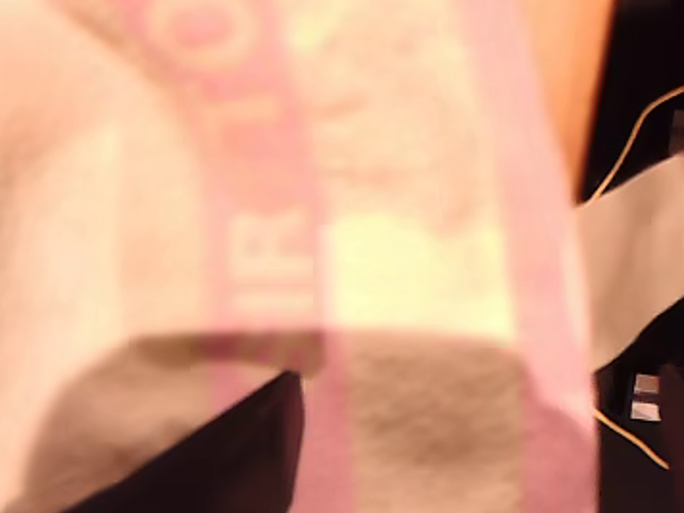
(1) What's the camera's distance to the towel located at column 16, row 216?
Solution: It's about 153 millimeters away.
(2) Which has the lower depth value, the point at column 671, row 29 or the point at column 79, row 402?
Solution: I'd say the point at column 79, row 402.
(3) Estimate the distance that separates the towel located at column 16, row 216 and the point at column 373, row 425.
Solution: 69 millimeters or so.
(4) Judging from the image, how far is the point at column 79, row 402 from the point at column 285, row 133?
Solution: Looks like 57 millimeters.
